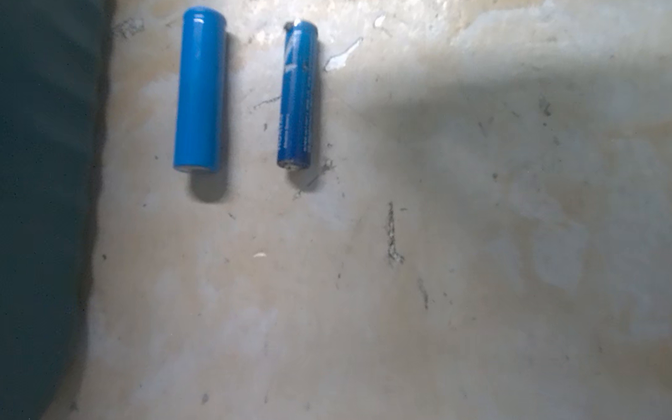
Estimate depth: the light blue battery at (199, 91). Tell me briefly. Somewhere near 125 mm.
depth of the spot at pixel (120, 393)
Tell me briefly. The depth is 131 mm.
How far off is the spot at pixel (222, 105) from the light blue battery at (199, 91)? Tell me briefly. Looks like 12 mm.
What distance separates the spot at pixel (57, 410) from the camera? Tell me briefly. 133 mm.
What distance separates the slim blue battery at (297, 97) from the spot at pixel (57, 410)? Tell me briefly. They're about 119 mm apart.
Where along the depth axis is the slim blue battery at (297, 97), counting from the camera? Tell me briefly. Depth: 123 mm.
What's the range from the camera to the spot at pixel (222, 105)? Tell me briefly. Close to 136 mm.
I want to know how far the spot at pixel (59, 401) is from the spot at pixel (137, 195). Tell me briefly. They're about 65 mm apart.
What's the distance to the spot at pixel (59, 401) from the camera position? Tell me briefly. 133 mm or so.
